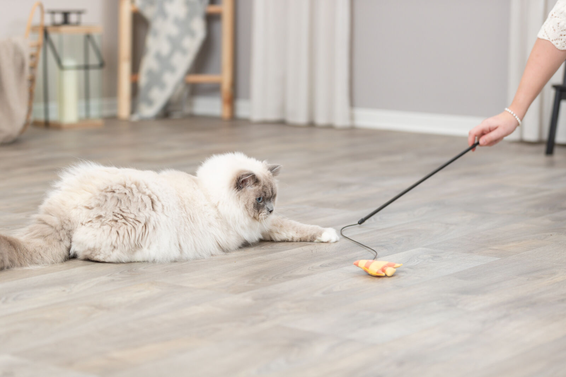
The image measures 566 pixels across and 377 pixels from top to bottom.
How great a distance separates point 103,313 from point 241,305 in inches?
10.9

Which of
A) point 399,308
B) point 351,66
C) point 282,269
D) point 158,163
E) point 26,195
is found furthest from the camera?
point 351,66

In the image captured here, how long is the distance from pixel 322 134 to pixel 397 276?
2.89m

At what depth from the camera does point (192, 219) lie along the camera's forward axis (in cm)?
183

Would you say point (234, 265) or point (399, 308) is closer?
point (399, 308)

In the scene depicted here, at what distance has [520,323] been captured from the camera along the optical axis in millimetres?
1386

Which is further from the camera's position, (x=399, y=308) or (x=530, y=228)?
(x=530, y=228)

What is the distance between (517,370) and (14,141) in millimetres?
3413

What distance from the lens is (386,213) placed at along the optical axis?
7.98ft

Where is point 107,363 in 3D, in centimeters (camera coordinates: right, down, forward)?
(-29, 29, 119)

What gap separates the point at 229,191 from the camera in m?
1.85

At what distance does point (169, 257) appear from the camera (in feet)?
5.95

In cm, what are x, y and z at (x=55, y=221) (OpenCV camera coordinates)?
(-54, 8, 174)

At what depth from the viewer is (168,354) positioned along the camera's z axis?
123cm

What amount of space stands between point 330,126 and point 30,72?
1932mm

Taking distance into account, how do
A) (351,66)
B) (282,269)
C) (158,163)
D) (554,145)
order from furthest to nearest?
(351,66), (554,145), (158,163), (282,269)

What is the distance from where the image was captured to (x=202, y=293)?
157 centimetres

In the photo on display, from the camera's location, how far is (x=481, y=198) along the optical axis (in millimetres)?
2676

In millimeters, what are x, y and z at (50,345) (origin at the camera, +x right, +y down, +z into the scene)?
(-403, 272, 1262)

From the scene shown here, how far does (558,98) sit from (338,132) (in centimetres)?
140

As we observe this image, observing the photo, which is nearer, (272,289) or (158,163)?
(272,289)

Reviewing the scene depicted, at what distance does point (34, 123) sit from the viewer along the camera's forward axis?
4.78m

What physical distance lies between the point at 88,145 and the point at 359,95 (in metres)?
1.85
